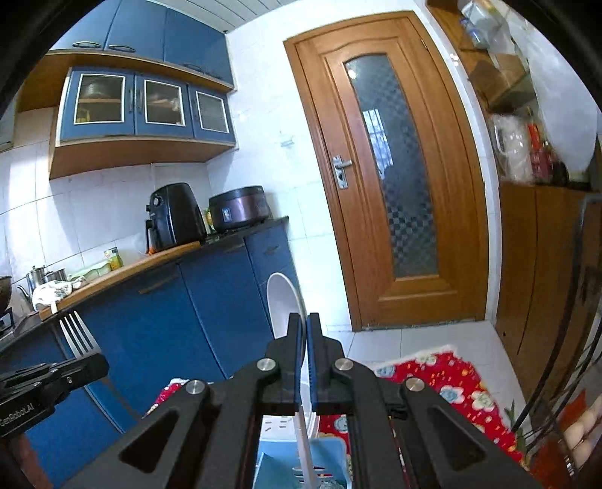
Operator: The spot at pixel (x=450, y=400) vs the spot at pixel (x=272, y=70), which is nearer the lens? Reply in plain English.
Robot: That would be the spot at pixel (x=450, y=400).
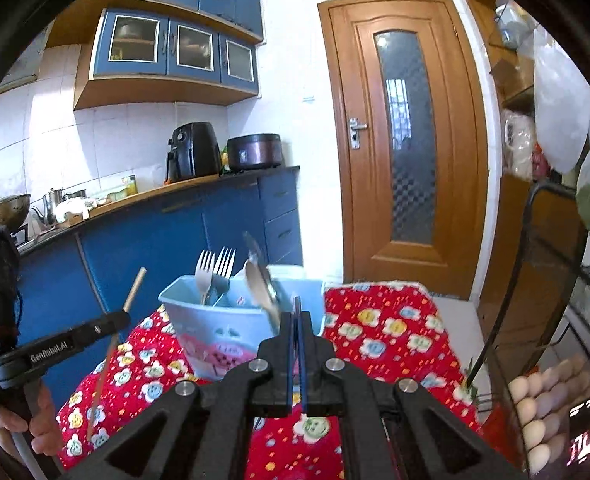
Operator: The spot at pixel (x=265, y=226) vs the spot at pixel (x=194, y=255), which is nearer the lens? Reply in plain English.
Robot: That would be the spot at pixel (x=194, y=255).
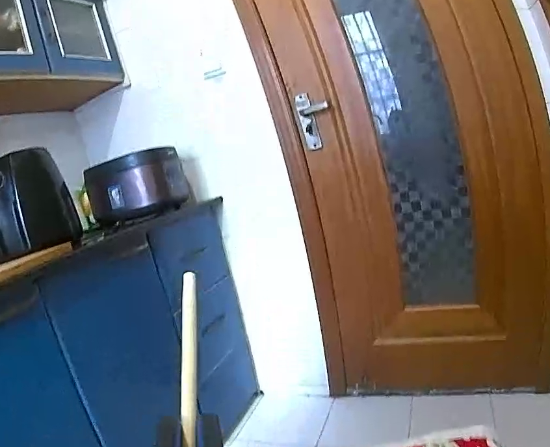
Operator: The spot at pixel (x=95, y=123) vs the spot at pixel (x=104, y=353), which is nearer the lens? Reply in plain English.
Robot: That would be the spot at pixel (x=104, y=353).
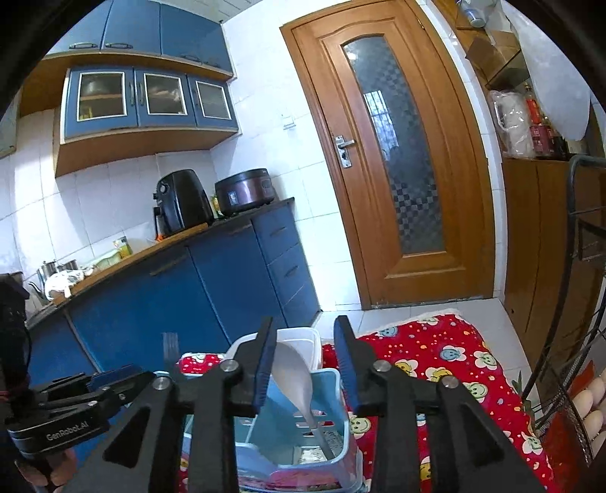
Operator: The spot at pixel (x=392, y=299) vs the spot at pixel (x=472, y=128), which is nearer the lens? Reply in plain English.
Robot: That would be the spot at pixel (x=472, y=128).
